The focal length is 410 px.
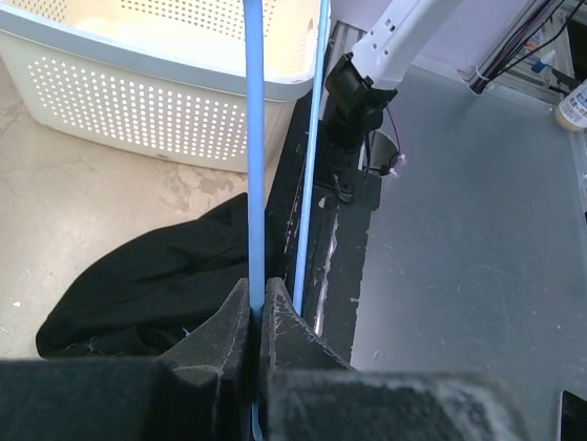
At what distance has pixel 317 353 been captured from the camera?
82mm

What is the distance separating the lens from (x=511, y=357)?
0.55 m

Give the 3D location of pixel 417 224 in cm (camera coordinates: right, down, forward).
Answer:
(18.7, 0.6, 62.0)

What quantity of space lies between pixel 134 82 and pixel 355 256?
1.144ft

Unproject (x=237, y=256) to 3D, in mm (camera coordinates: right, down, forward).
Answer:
(-61, 39, 446)

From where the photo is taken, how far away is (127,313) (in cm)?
39.5

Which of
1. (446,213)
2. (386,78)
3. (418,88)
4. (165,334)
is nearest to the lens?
(165,334)

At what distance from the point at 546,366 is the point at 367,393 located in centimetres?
65.7

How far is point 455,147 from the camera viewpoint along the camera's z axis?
72.6 centimetres

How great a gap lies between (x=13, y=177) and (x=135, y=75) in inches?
8.74

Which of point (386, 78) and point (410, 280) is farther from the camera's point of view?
point (410, 280)

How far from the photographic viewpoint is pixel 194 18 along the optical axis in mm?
639

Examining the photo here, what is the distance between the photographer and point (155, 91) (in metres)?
0.44

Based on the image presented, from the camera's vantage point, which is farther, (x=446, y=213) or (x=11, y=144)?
(x=446, y=213)

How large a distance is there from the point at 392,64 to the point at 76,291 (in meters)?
0.44

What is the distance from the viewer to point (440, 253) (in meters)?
0.60

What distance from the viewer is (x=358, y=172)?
0.63 m

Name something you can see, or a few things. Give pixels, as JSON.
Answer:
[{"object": "blue wire", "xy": [253, 121]}]
